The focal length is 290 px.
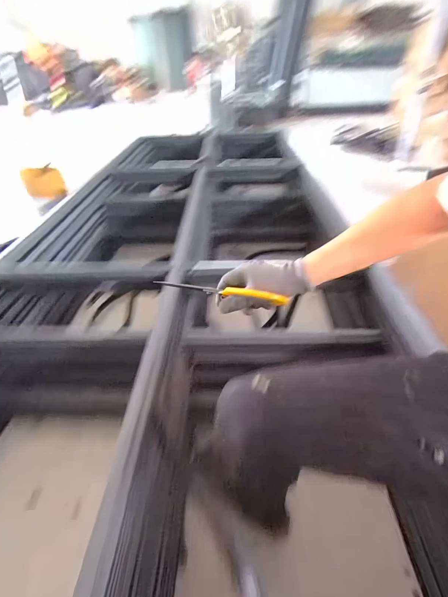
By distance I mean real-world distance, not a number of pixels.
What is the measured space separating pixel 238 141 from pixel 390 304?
1918 mm

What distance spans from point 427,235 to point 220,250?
1.249 metres

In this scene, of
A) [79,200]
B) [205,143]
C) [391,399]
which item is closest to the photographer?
[391,399]

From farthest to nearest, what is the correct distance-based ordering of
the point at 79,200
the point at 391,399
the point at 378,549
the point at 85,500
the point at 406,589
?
the point at 79,200 > the point at 85,500 > the point at 378,549 > the point at 406,589 > the point at 391,399

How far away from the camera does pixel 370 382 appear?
36.3cm

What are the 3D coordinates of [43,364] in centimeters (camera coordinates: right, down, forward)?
(-52.1, 18.9, 84.0)

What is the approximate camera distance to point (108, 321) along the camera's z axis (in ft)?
4.120

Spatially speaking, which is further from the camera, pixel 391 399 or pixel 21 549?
pixel 21 549

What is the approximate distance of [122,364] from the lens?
856mm

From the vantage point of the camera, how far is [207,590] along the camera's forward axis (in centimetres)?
62.6

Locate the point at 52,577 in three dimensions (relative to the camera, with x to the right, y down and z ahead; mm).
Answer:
(-369, 599, 639)

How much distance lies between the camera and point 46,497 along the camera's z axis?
749 millimetres

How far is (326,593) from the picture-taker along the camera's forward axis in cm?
62.5

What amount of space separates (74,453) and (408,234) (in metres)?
0.939

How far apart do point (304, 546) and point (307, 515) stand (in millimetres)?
62

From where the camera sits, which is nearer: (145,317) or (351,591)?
(351,591)

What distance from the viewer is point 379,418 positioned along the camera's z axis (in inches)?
13.14

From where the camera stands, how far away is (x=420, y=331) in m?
1.392

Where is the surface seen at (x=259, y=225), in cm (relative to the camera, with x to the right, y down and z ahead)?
(18.6, -39.1, 153.1)

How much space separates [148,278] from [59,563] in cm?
69.8

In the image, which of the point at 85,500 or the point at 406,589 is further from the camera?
the point at 85,500

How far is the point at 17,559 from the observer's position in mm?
658

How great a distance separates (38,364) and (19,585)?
479 millimetres
